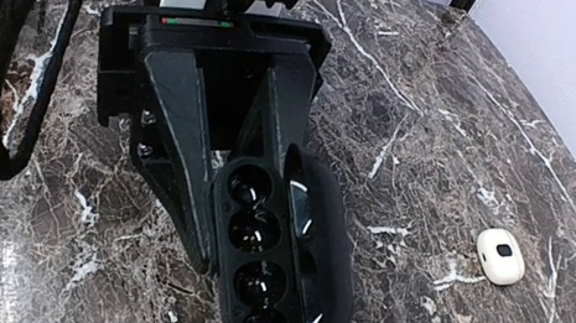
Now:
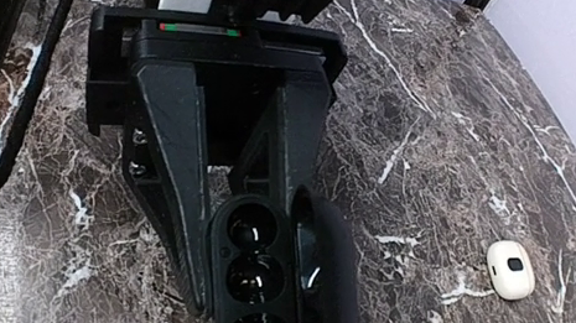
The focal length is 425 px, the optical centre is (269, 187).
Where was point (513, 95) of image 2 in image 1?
[499, 92]
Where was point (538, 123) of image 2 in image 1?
[524, 117]
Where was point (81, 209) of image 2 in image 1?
[86, 208]
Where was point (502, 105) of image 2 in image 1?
[488, 102]
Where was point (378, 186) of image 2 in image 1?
[368, 180]
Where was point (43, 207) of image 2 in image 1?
[50, 206]
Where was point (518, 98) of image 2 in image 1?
[504, 94]
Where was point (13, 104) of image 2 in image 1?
[18, 111]
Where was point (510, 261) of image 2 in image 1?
[500, 247]
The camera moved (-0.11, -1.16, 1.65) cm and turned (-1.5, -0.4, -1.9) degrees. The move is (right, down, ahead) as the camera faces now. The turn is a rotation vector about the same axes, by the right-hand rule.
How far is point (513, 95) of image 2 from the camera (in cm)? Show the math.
Same point in image 1: (499, 92)
Lens distortion: too large to triangulate
Depth by eye ≈ 51.7 cm
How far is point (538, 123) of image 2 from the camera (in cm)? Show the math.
Same point in image 1: (524, 117)
Lens distortion: too large to triangulate
Depth by eye ≈ 50.0 cm
